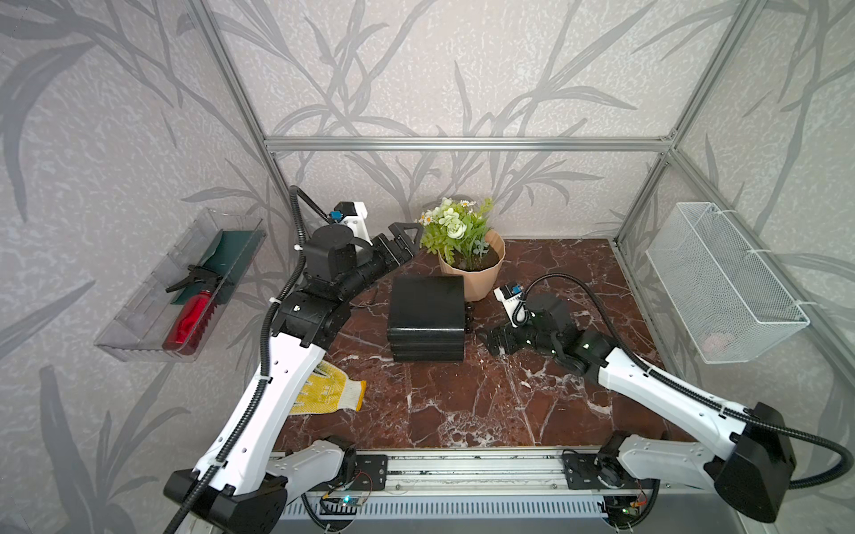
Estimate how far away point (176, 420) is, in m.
0.687
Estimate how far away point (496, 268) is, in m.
0.919
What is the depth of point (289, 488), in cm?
47.5
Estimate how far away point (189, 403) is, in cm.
72.1
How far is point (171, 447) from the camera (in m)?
0.681
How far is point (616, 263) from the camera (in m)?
1.167
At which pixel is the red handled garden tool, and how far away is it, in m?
(185, 334), 0.568 m
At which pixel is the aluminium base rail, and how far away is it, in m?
(405, 491), 0.730 m
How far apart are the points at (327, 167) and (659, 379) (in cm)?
101.4
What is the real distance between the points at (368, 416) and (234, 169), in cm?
73.4
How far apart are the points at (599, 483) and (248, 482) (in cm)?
70.7
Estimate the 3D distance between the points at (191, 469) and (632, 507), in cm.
82.8
